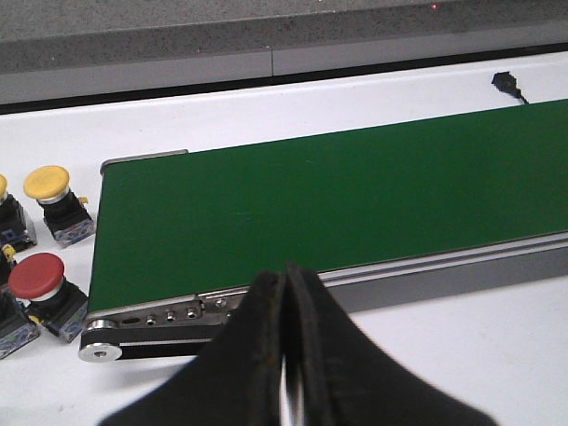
1. What's the depth to the spot at pixel (210, 194) (m)?
0.394 m
2. Let me know the depth of the spot at pixel (404, 267). Give it in m.
0.354 m
3. Now find how far the spot at pixel (210, 194) is from the spot at pixel (501, 12). Give it in m.
0.454 m
4. At what distance from the camera does the spot at pixel (78, 319) appear (m)?
0.378 m
5. How far from the camera would you say the spot at pixel (130, 252) is (m)?
0.357 m
6. Give the 3D distance separating the spot at pixel (78, 319) and the spot at pixel (510, 37). Give it in m.
0.618 m
